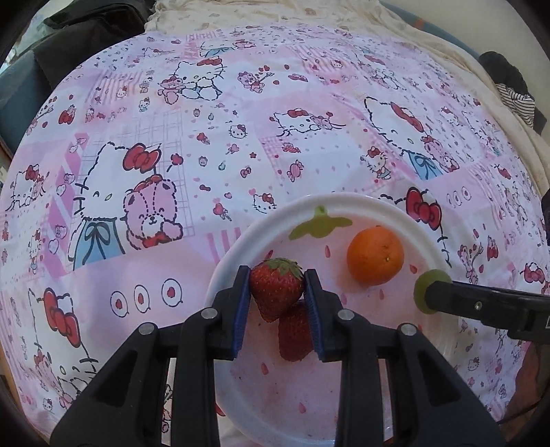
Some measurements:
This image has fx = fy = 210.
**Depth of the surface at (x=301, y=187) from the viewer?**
around 16.1 cm

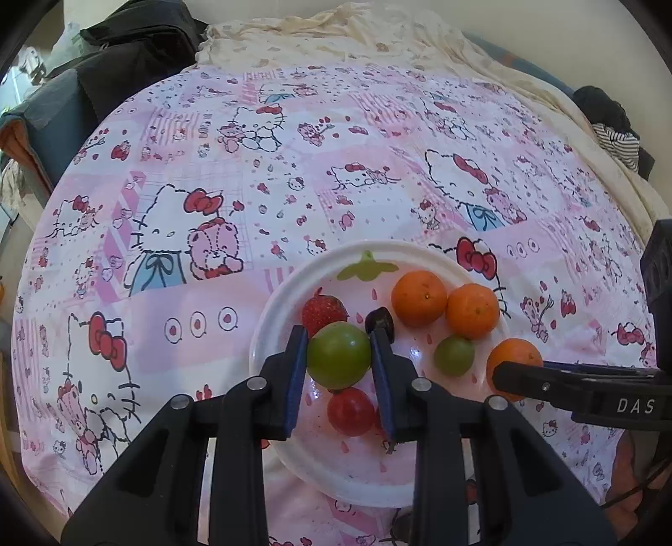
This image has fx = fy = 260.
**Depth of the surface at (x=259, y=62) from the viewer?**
around 55.6 cm

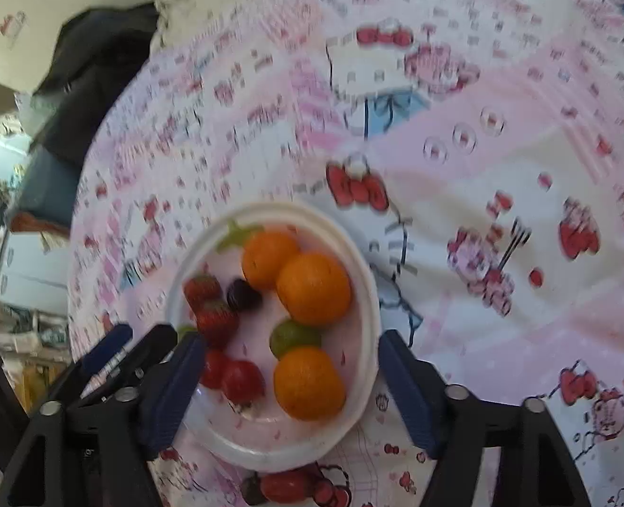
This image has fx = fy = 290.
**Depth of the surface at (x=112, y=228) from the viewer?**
around 34.7 cm

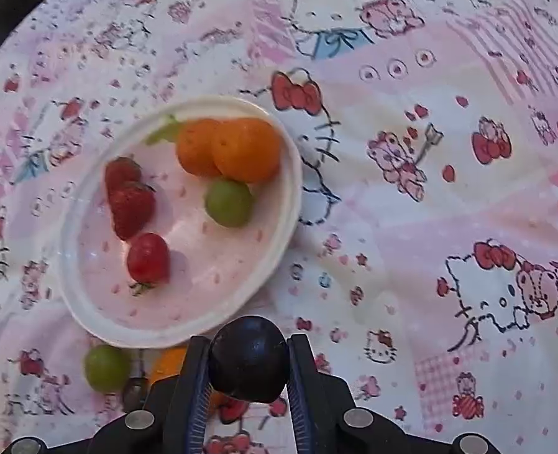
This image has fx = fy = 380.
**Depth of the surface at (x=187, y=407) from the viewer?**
around 8.0 cm

